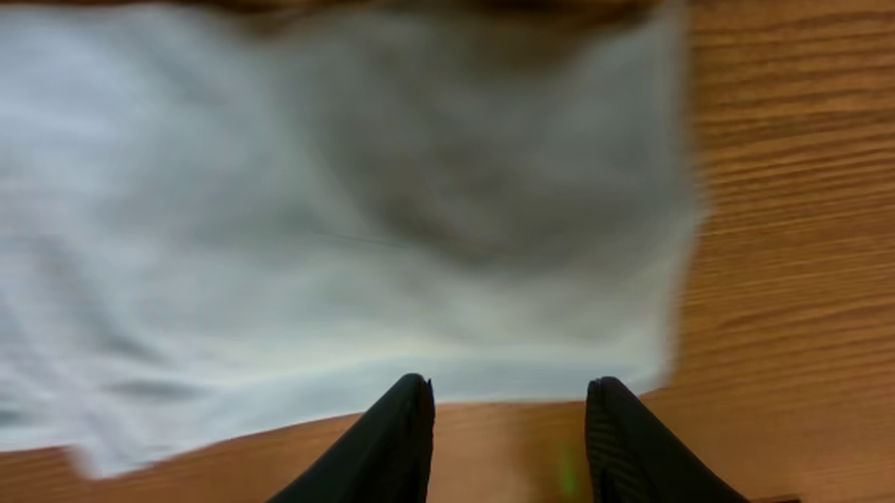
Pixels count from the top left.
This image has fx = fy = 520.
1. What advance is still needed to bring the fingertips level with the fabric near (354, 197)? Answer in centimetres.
8.1
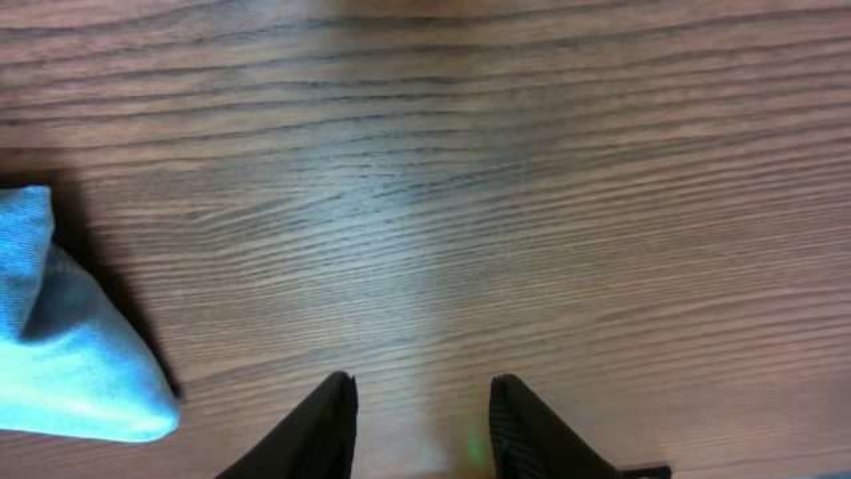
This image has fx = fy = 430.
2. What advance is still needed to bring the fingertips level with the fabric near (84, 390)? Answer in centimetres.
6.9
